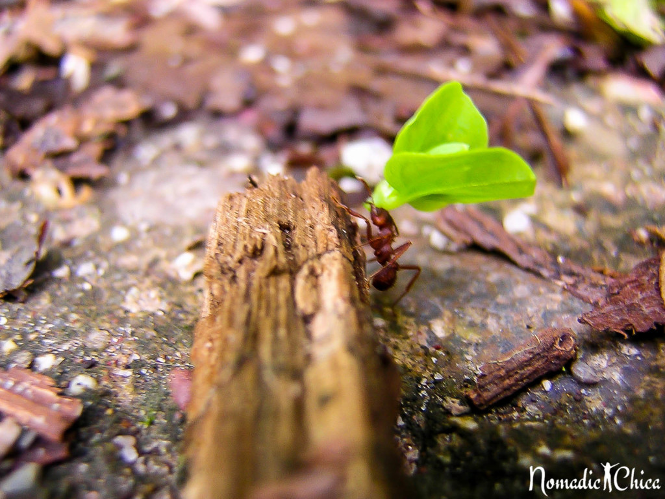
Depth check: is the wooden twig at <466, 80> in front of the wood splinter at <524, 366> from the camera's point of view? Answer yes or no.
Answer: No
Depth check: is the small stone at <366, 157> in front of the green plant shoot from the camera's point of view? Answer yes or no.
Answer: No
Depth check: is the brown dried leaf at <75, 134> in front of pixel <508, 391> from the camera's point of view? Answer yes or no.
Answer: No
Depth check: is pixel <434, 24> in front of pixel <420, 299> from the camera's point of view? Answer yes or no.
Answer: No
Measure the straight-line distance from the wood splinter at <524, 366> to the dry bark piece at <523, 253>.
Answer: A straight line from the wood splinter at <524, 366> to the dry bark piece at <523, 253> would be 0.015 m long.
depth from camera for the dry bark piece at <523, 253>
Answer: Along the camera's viewing axis, the dry bark piece at <523, 253> is 0.065 m out.
